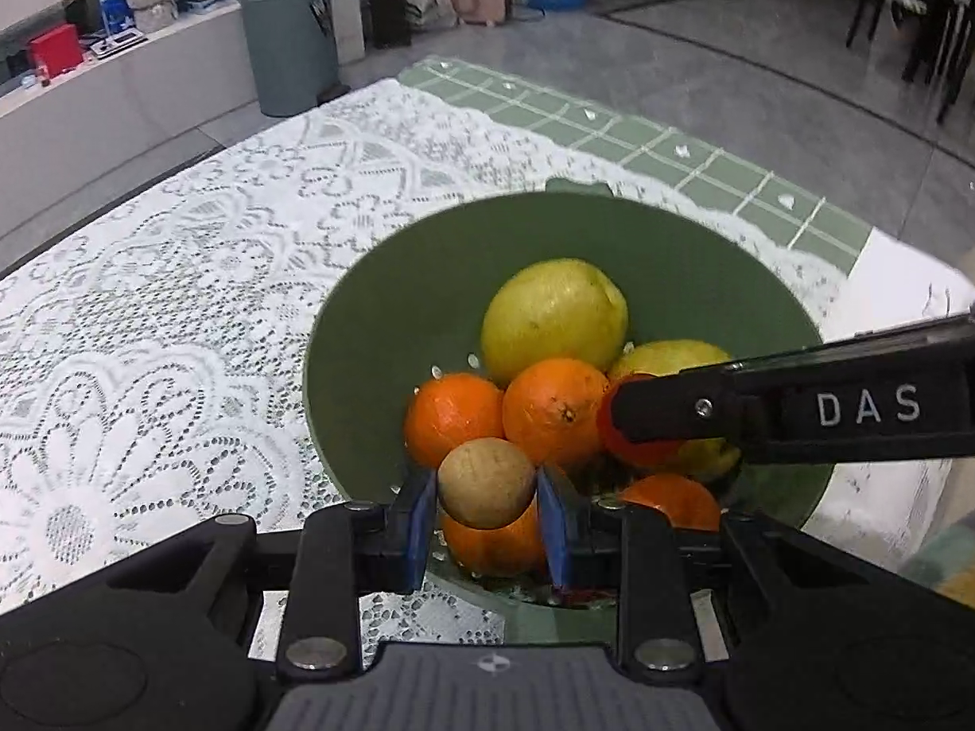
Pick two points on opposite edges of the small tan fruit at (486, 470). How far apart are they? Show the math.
Real size ~ 2.4 cm
Opposite edges: (486, 437), (486, 529)
Size in the image = 529 - 437 = 92 px
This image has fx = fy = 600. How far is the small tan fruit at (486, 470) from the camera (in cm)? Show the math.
Depth = focal length * real size / size in the image = 600 * 2.4 / 92 = 15.7 cm
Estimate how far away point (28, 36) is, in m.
1.143
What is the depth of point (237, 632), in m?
0.075
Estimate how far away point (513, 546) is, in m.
0.203
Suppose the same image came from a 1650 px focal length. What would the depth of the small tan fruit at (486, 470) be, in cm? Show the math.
Depth = focal length * real size / size in the image = 1650 * 2.4 / 92 = 43.0 cm
